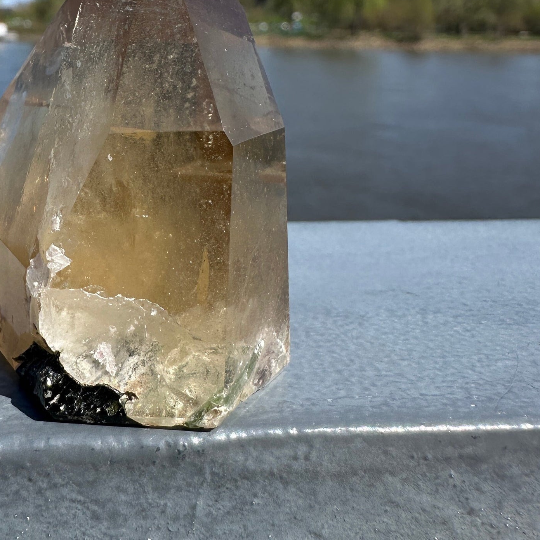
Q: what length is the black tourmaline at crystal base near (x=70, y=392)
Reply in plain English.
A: Around 17 mm long.
